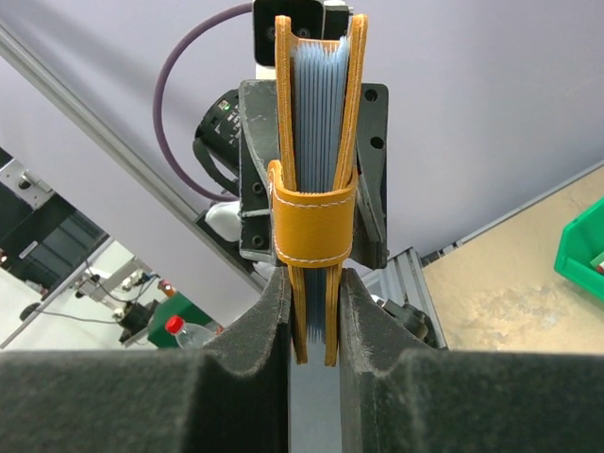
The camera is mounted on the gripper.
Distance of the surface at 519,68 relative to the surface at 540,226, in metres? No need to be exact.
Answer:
0.26m.
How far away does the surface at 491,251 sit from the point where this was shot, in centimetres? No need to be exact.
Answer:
70cm.
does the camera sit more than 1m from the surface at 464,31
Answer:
No.
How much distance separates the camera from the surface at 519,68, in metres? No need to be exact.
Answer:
0.65m.
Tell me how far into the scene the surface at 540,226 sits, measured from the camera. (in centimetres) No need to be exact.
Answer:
67cm.
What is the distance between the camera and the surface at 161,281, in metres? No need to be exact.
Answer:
1.60m.
